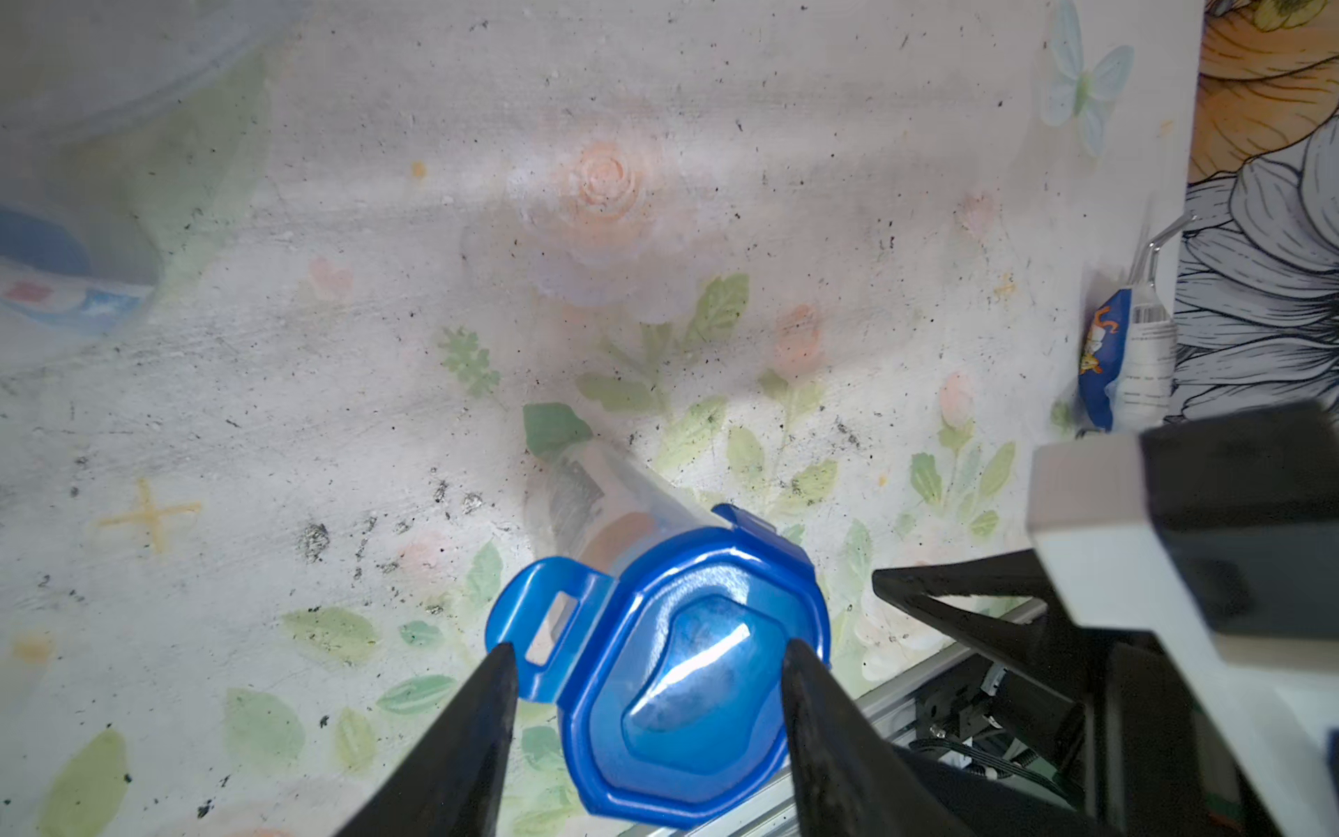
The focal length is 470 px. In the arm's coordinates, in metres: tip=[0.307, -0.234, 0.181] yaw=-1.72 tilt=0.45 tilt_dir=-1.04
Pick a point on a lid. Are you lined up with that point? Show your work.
Lid: at (657, 672)
Going straight down, the gripper lands at: (610, 580)
Error right in the image ≈ 0.012 m
Error up in the image ≈ -0.026 m
Image right, in the arm's axes = (cos(yaw), sin(yaw)) = (cos(-1.72), sin(-1.72)) = (-0.149, -0.989)
Image up, in the arm's axes = (-sin(yaw), cos(yaw)) = (0.989, -0.149)
Move = error right * image right + error up * image up = 0.012 * (-0.149, -0.989) + (-0.026) * (0.989, -0.149) = (-0.028, -0.008) m
Goal = tip + move = (0.307, -0.234) + (-0.028, -0.008) = (0.279, -0.242) m
Length of the move = sqrt((-0.028)^2 + (-0.008)^2) = 0.029 m
Lined up (within 0.02 m)? 0.029 >= 0.02, so no
